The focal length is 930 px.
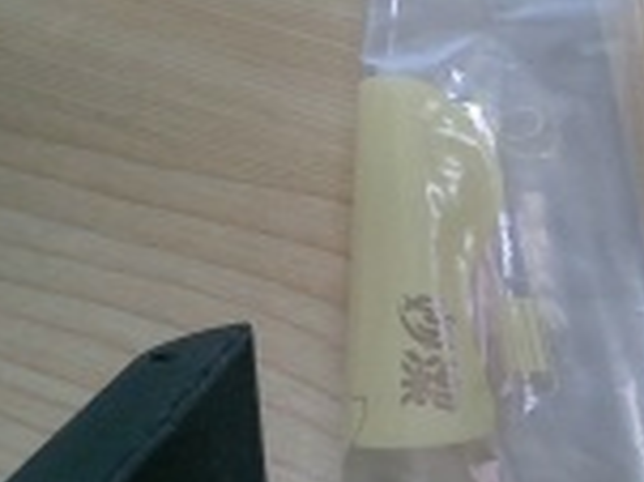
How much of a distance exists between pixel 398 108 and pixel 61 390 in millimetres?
94

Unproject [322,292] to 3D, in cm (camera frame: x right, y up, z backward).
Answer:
(0.1, -1.1, -19.4)

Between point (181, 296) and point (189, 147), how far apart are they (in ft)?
0.148

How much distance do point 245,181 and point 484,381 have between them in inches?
3.29

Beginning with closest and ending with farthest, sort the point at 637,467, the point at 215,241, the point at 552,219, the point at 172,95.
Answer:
the point at 637,467, the point at 552,219, the point at 215,241, the point at 172,95

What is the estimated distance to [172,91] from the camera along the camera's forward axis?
247 millimetres

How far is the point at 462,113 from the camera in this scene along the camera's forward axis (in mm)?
213

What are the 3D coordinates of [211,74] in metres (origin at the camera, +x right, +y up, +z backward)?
(-0.026, 0.041, -0.249)

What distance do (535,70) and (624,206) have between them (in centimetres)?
4.7

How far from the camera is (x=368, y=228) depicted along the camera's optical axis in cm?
19.8

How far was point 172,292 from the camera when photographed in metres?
0.203

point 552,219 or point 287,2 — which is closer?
point 552,219

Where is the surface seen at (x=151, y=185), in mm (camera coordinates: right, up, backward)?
(-37, 12, -226)

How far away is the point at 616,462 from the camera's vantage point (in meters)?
0.149

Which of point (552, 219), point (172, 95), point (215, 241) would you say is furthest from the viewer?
point (172, 95)

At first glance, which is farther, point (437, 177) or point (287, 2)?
point (287, 2)

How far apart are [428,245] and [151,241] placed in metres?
0.062

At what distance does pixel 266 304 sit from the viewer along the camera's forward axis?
19.5 centimetres

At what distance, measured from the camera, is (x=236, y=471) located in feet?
0.304

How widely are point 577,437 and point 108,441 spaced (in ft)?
0.326

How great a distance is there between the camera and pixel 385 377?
157 millimetres

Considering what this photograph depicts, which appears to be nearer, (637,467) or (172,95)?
(637,467)

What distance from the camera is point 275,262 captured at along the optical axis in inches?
7.95
